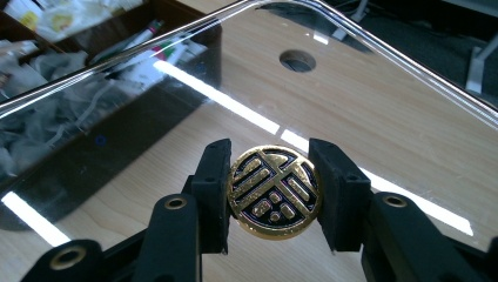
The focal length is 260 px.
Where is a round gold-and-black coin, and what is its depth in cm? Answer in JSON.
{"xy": [274, 195], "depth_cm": 8.3}
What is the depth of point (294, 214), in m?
0.080
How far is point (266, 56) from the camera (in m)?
0.341
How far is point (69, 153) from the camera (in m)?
0.170
